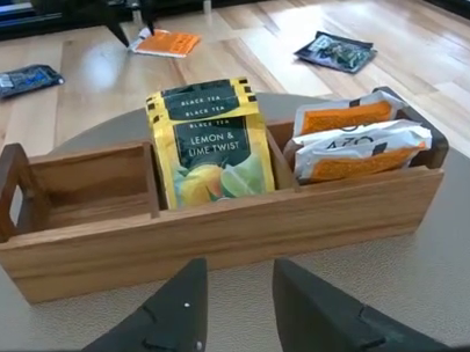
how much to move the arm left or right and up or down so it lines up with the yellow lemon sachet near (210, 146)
0.9 centimeters left / 1.3 centimeters up
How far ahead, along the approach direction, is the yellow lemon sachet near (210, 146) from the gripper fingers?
Around 12.8 centimeters
